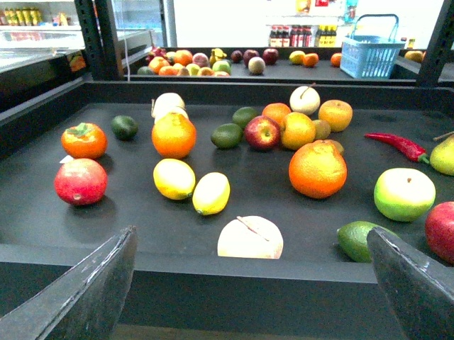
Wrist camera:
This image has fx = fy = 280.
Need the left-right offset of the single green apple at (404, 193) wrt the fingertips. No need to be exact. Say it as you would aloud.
Right by twenty-six centimetres.
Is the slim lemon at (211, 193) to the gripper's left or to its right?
Left.
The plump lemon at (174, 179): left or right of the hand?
Left.
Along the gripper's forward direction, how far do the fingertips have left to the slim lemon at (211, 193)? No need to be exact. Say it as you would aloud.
Thirty centimetres.
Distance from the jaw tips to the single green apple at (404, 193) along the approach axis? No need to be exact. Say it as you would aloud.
Twenty-seven centimetres.
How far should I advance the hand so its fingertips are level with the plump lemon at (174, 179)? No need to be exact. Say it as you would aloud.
Thirty-four centimetres.
